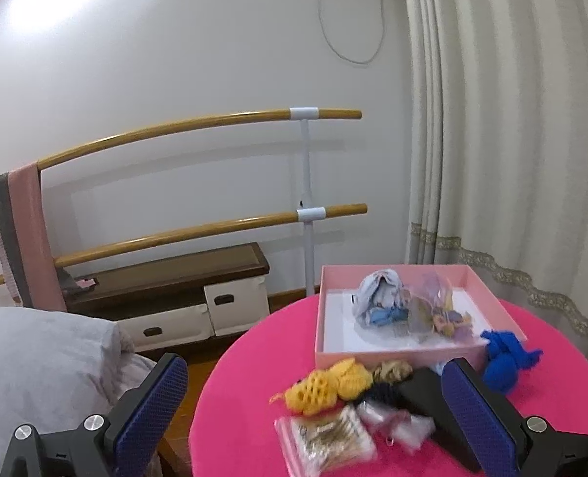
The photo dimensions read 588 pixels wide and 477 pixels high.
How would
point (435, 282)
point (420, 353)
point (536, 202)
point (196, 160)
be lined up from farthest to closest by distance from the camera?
point (196, 160)
point (536, 202)
point (435, 282)
point (420, 353)

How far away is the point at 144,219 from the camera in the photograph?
59.72 inches

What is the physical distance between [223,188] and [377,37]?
4.431ft

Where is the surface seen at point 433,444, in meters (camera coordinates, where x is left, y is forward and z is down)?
(-0.145, 0.239, 0.212)

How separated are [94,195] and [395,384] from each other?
5.488ft

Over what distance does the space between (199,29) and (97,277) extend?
1.44 m

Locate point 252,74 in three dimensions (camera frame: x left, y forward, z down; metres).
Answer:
(0.229, 1.457, -0.884)

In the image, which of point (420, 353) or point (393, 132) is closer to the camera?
point (420, 353)

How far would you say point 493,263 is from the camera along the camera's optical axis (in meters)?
1.23

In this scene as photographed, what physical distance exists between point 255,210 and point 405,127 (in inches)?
43.22

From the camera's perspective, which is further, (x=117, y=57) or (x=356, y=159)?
(x=356, y=159)

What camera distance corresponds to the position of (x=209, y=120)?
1240 millimetres

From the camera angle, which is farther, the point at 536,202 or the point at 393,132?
the point at 393,132

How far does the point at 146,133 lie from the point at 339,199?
1.15 m

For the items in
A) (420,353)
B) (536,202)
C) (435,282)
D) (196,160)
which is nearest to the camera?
(420,353)

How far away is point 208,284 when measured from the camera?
1417 mm

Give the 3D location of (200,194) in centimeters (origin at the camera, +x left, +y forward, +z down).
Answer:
(49.9, 156.5, -24.1)

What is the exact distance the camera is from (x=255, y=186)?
163.4cm

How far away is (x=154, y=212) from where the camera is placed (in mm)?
1523

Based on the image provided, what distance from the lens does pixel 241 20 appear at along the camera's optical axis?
4.397 ft

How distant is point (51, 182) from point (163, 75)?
848 millimetres

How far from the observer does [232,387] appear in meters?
0.36

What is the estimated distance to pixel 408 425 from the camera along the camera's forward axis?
0.812 ft
